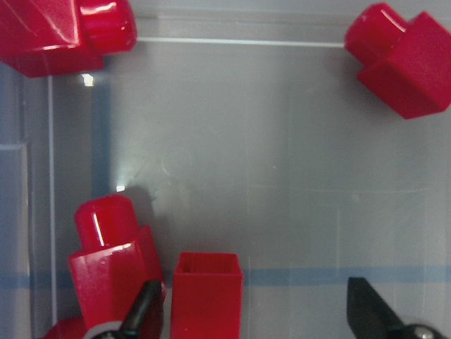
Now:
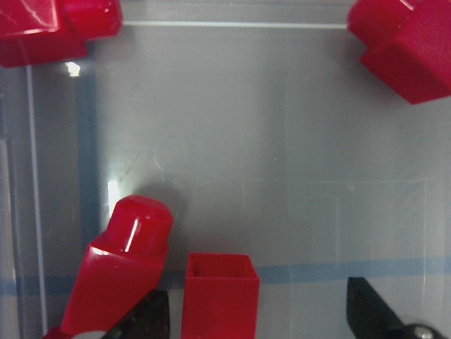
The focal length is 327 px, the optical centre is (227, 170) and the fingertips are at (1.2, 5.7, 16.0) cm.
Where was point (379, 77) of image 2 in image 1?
[375, 93]
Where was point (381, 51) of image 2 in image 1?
[376, 70]
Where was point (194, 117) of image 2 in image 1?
[200, 126]
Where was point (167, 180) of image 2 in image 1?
[172, 184]
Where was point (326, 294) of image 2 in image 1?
[327, 298]
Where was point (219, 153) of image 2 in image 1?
[223, 160]
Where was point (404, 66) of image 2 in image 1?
[397, 83]
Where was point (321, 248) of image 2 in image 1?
[322, 253]
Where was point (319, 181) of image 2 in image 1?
[320, 190]
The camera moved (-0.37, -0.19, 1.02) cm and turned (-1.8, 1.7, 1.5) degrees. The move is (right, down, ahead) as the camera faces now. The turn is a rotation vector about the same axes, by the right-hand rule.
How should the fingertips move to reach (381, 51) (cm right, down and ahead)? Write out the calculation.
Match in image 1: (376, 70)
Lens distortion: small
With the camera's turn undone = (376, 70) rotated by (1.8, -1.7, -1.5) degrees = (363, 56)
Disparity in x = 363 − 381 = -18 px
Pixels from centre = 363 − 227 = 136 px
Depth = (focal length × move right − pixels from centre × move ahead) / disparity = (327 × (-0.37) − 136 × 1.02) / (-18) = (-120.99 − 138.72) / (-18) = -259.71 / (-18) = 14.4 cm
Right of the camera = (x − centre x) × depth / focal length = (381 − 227) × 14.4 / 327 = 6.8 cm
Down from the camera = (y − centre y) × depth / focal length = (51 − 170) × 14.4 / 327 = -5.2 cm
From the fingertips = (right, down, depth) − fingertips = (6.8, -5.2, 14.4) − (1.2, 5.7, 16.0) = (5.6, -10.9, -1.6) cm
If I closed now, would that point be between the fingertips? no
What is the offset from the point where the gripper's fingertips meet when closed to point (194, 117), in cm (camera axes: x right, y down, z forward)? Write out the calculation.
Match in image 1: (200, 126)
Lens distortion: small
With the camera's turn undone = (200, 126) rotated by (1.8, -1.7, -1.5) degrees = (189, 116)
Disparity in x = 189 − 194 = -5 px, too small to triangulate
Depth by eye ≈ 16.9 cm
Right of the camera = (x − centre x) × depth / focal length = (194 − 227) × 16.9 / 327 = -1.7 cm
Down from the camera = (y − centre y) × depth / focal length = (117 − 170) × 16.9 / 327 = -2.7 cm
From the fingertips = (right, down, depth) − fingertips = (-1.7, -2.7, 16.9) − (1.2, 5.7, 16.0) = (-2.9, -8.4, 0.9) cm
If I closed now, would that point be between the fingertips? no
